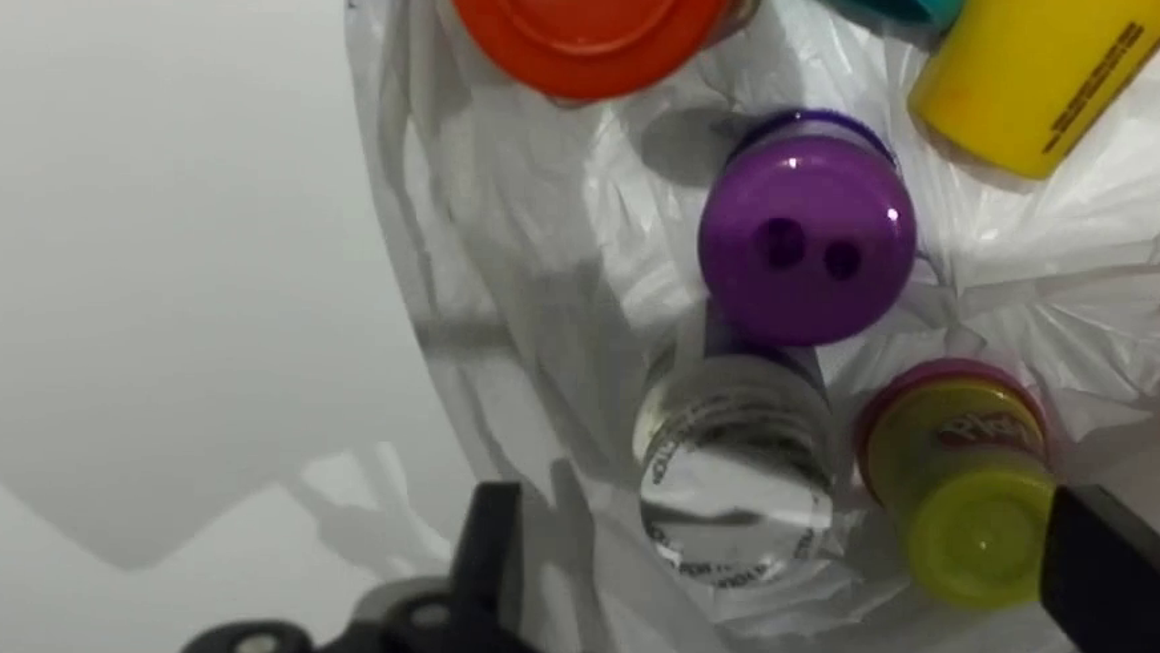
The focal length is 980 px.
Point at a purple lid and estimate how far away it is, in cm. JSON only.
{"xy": [808, 226], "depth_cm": 19.9}
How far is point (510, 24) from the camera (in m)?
0.147
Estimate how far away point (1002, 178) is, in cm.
24.0
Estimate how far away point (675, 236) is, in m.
0.259
